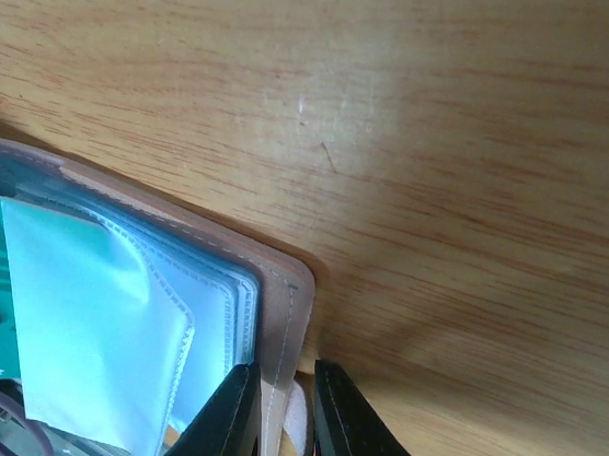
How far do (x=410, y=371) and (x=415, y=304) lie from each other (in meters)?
0.019

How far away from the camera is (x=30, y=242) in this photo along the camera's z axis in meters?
0.094

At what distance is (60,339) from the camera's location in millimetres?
115

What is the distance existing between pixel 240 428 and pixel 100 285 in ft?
0.165

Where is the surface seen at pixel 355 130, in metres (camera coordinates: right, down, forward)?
(0.006, -0.012, 0.056)

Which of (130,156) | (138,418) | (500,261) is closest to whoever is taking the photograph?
(500,261)

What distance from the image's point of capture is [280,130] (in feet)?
0.199

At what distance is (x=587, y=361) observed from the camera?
0.204 feet

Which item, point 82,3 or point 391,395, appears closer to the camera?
point 82,3

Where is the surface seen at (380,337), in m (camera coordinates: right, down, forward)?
(0.014, 0.020, 0.079)

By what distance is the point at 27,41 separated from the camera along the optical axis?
0.235ft

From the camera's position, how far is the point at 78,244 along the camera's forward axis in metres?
0.091

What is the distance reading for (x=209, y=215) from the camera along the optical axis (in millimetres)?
79

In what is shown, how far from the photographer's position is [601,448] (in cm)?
7.2

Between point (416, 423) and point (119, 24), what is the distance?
3.67 inches

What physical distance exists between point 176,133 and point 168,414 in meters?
0.088

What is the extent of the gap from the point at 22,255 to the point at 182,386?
0.169 ft

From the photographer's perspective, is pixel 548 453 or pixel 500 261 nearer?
pixel 500 261

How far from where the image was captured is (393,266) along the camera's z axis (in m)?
0.067

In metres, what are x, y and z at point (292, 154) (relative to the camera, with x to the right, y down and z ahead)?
(-0.002, -0.011, 0.062)

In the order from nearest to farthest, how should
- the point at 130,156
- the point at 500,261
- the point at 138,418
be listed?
the point at 500,261 → the point at 130,156 → the point at 138,418

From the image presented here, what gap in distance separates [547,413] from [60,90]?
0.334 ft
